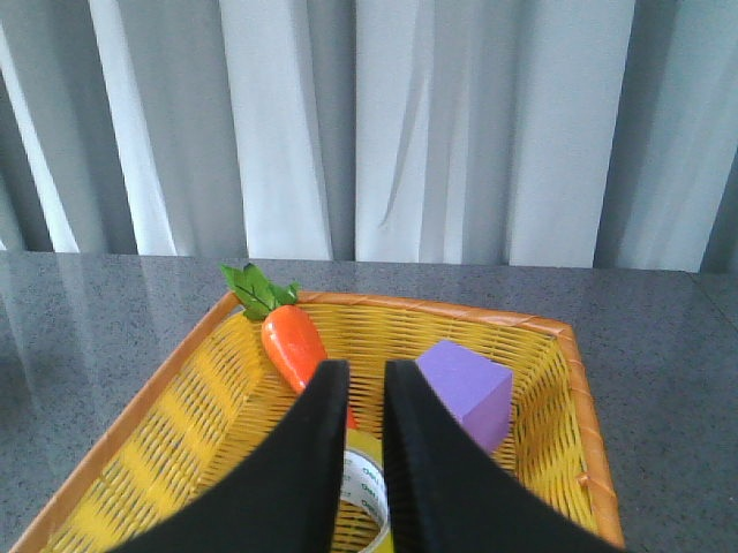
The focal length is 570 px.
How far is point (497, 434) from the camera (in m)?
0.404
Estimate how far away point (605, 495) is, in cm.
31.0
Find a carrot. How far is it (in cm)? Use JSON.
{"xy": [291, 339], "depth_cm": 44.0}
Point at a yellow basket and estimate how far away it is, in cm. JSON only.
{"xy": [216, 396], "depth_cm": 41.7}
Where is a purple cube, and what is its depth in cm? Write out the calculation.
Position in the image: (473, 385)
Endpoints: (438, 342), (509, 425)
Size in the image = √((509 - 438)² + (425 - 342)²) = 109 px
True size ≈ 7.7 cm
Distance from the camera = focal length · true size / size in the image = 570 · 7.7 / 109 = 40.3 cm
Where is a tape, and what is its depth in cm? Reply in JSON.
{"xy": [362, 489], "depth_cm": 9.4}
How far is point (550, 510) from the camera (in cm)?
6.2
